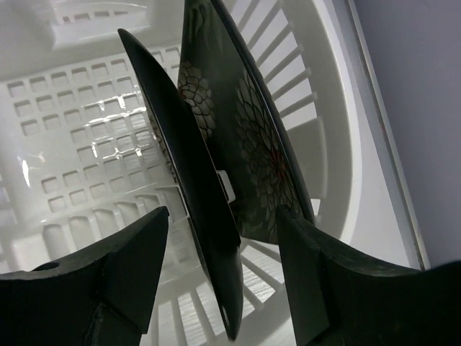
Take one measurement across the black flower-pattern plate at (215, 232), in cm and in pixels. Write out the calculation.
Real size ≈ 16.0 cm
Edges: (150, 53), (242, 309)
Size in pixels = √((242 - 150)² + (309 - 53)²) = 272 px
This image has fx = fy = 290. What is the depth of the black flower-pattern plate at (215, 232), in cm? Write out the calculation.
Depth = focal length × real size / size in pixels = 290 × 16.0 / 272 = 17.1 cm
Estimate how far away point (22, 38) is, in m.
0.263
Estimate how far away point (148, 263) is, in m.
0.110
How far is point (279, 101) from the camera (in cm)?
29.6
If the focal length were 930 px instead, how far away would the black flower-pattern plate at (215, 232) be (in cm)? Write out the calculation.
Depth = focal length × real size / size in pixels = 930 × 16.0 / 272 = 54.7 cm
